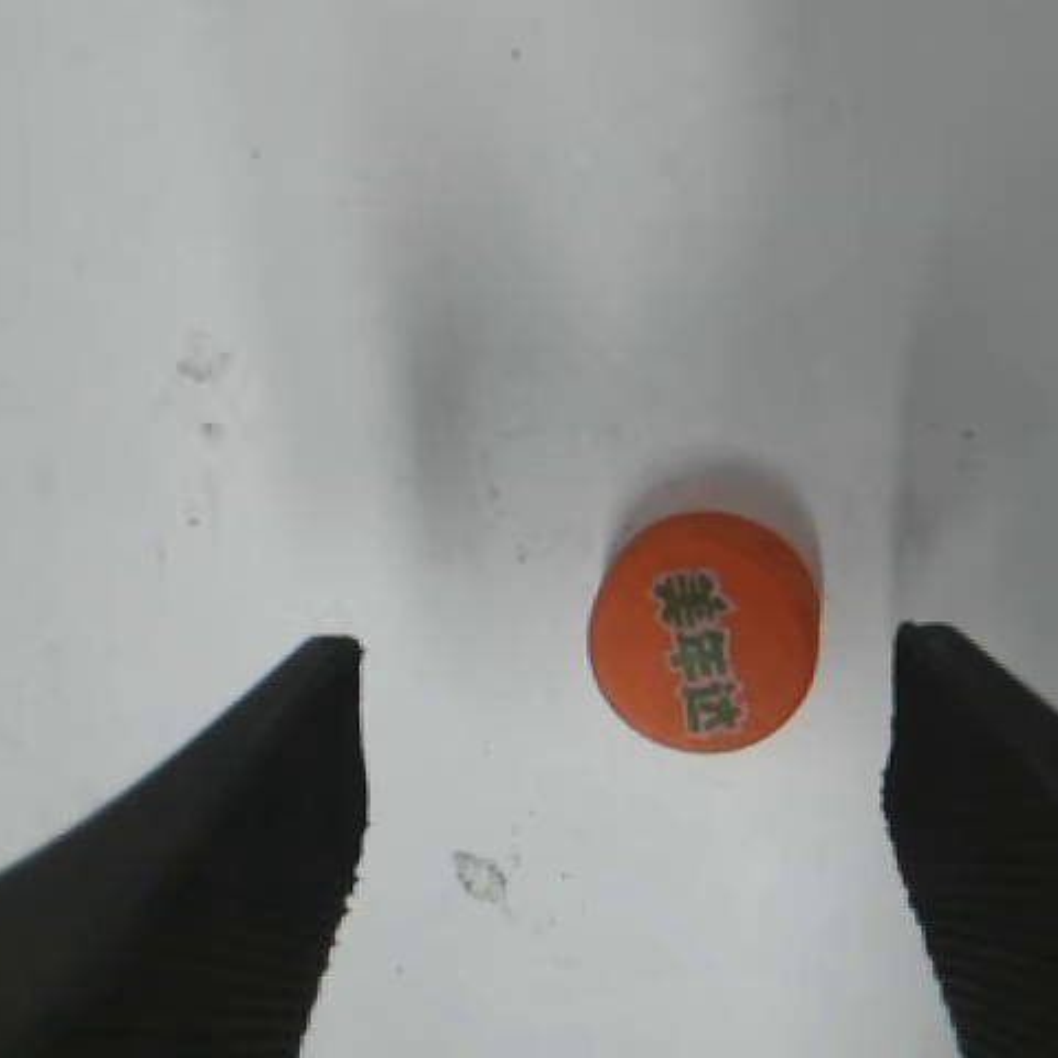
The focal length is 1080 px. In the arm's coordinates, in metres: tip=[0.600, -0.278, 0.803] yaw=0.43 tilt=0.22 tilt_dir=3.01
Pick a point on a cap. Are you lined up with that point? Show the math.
Cap: pixel (704, 631)
Spot straight below the gripper: (640, 684)
Offset right in the image ≈ 0.008 m
Offset up in the image ≈ 0.007 m
Image right, in the arm's axes = (cos(yaw), sin(yaw)) = (cos(0.43), sin(0.43)) = (0.909, 0.417)
Image up, in the arm's axes = (-sin(yaw), cos(yaw)) = (-0.417, 0.909)
Move = offset right × image right + offset up × image up = 0.008 × (0.909, 0.417) + 0.007 × (-0.417, 0.909) = (0.004, 0.010) m
New position = tip + move = (0.600, -0.278) + (0.004, 0.010) = (0.604, -0.268) m
Length of the move = √(0.004² + 0.010²) = 0.011 m
Lined up (within 0.02 m)? 0.011 < 0.02, so yes
